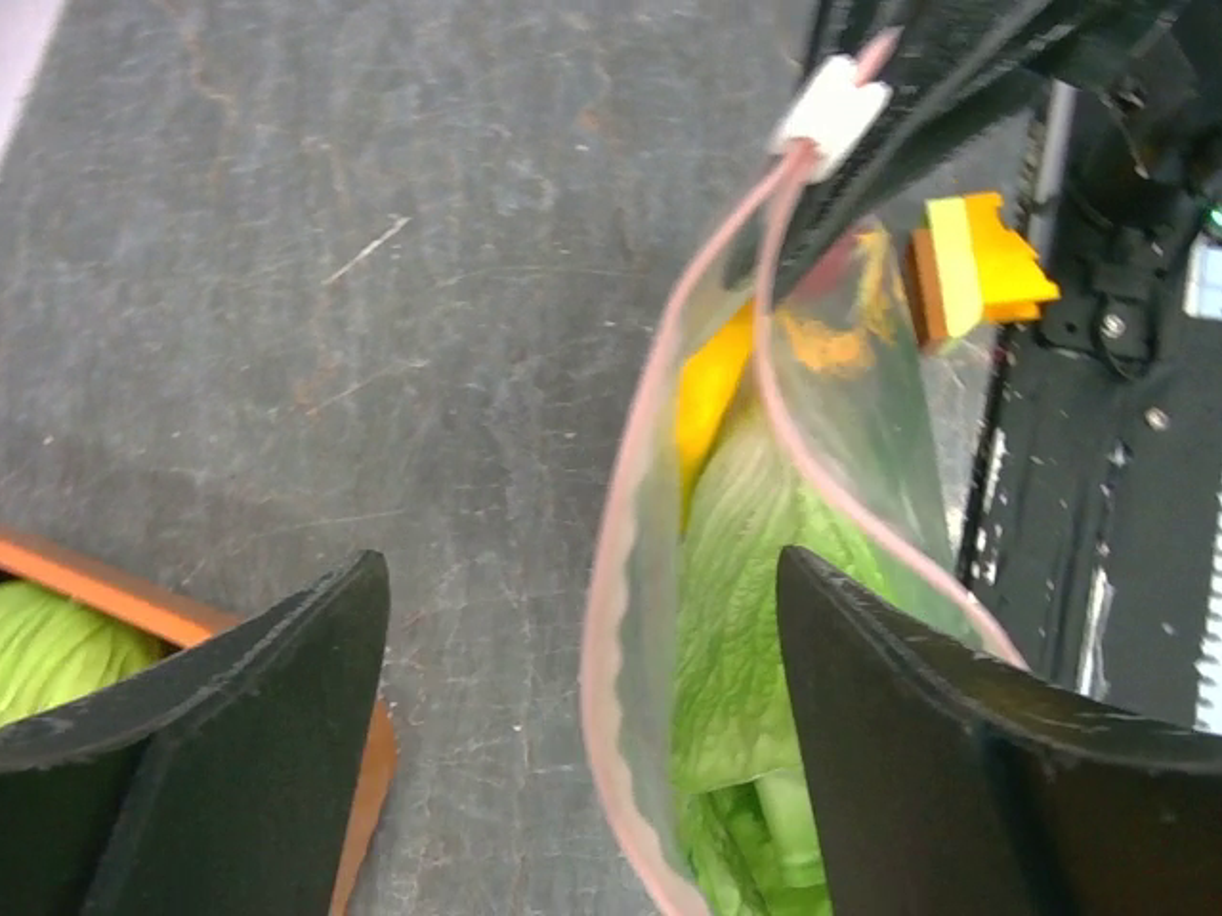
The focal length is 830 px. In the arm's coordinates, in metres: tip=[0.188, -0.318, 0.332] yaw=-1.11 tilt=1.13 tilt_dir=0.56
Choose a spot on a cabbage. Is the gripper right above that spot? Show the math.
Cabbage: pixel (27, 649)
Where the gripper would land: (695, 625)
Gap right in the picture ≈ -0.246 m
Gap up in the picture ≈ -0.014 m
Picture right, in the arm's axes = (cos(yaw), sin(yaw)) = (cos(-1.11), sin(-1.11)) = (0.445, -0.896)
Picture up, in the arm's axes = (-sin(yaw), cos(yaw)) = (0.896, 0.445)
Move = gap right × picture right + gap up × picture up = -0.246 × (0.445, -0.896) + (-0.014) × (0.896, 0.445) = (-0.122, 0.214) m
New position = tip + move = (0.188, -0.318) + (-0.122, 0.214) = (0.066, -0.104) m
Length of the move = √((-0.122)² + 0.214²) = 0.246 m
Lined up (within 0.02 m)? 0.246 ≥ 0.02, so no
